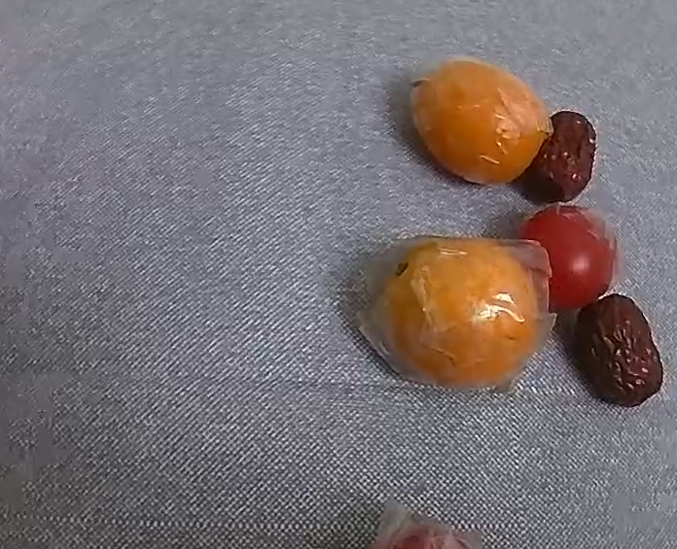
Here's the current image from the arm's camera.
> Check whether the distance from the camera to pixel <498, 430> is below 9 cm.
no
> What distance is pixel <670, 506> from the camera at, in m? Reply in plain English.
In camera coordinates, pixel <670, 506> has a depth of 0.184 m.
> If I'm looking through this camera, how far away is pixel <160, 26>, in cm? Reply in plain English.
The distance from the camera to pixel <160, 26> is 23.5 cm.
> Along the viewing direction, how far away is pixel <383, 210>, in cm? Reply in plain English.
Along the camera's viewing axis, pixel <383, 210> is 21.3 cm out.
